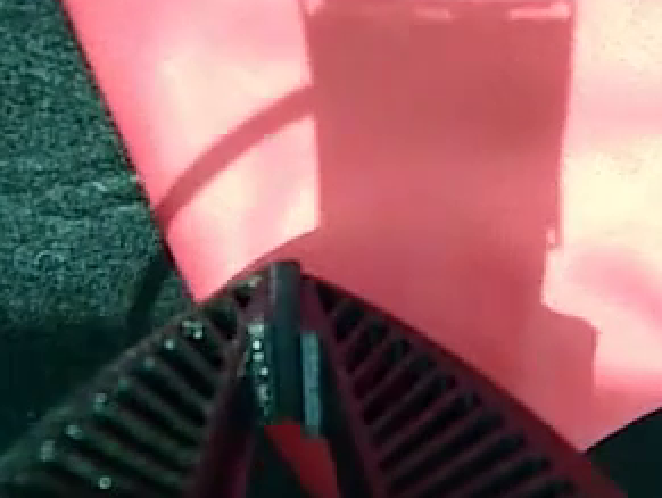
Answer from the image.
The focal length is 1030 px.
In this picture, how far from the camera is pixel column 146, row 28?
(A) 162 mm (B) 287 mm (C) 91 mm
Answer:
(A) 162 mm
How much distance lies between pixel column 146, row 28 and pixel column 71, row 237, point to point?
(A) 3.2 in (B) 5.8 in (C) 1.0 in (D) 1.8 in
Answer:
(D) 1.8 in
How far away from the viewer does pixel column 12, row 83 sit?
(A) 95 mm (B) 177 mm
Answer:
(B) 177 mm
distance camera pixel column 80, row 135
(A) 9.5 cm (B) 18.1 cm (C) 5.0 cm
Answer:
(B) 18.1 cm
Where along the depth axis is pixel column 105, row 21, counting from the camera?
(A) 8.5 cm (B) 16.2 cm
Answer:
(B) 16.2 cm
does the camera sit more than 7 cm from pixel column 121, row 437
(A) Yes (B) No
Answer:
(A) Yes
